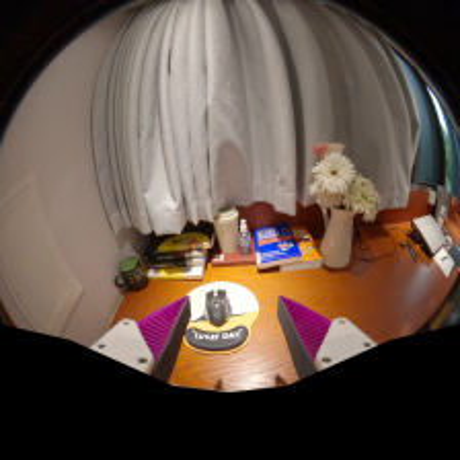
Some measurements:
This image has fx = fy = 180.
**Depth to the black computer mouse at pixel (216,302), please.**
44.9 cm.

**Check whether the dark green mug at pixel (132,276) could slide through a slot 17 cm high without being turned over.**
Yes.

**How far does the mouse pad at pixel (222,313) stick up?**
4.2 cm.

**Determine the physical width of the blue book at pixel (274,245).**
15.4 cm.

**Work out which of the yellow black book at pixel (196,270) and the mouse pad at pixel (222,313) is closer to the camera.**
The mouse pad.

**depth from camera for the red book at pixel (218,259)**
63.3 cm.

